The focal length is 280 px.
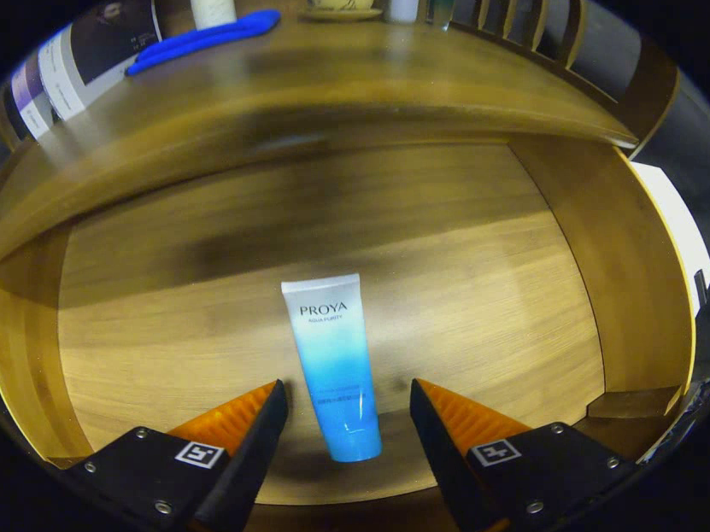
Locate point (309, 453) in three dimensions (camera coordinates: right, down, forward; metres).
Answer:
(-0.028, 0.137, 0.139)

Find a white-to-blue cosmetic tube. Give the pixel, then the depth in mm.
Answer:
(335, 365), 135 mm

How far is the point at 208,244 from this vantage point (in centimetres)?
18.4

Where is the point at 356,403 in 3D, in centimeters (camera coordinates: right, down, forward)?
(0.1, 8.1, 12.8)

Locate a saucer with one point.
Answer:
[341,15]

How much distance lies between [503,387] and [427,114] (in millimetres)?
192

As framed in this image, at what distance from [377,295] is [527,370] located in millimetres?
131

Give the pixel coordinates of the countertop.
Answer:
(321, 78)

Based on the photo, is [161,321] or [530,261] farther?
[530,261]

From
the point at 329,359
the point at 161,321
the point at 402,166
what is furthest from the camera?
the point at 402,166

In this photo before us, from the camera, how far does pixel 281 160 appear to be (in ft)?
0.703

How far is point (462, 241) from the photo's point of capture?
0.199 m

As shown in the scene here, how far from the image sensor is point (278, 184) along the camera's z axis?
206mm

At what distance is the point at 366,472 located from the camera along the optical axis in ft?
0.441

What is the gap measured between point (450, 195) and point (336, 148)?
10.8cm

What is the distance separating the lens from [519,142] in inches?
8.87

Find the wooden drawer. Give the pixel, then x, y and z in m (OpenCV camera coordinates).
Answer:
(150, 292), at (-0.151, 0.022, 0.167)

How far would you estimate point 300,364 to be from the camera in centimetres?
16.0

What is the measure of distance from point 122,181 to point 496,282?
0.744ft

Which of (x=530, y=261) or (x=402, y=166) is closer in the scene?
(x=530, y=261)

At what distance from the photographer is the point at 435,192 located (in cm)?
21.4
